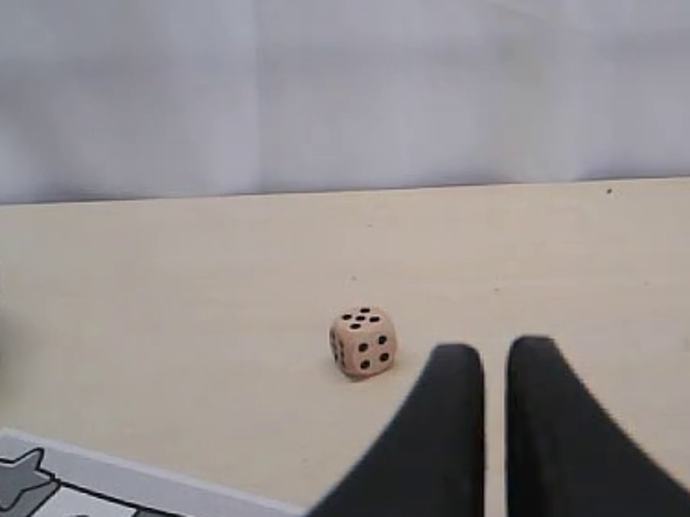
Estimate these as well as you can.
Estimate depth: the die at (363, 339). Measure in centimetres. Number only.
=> 48.8
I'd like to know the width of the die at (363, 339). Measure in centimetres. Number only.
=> 3.6
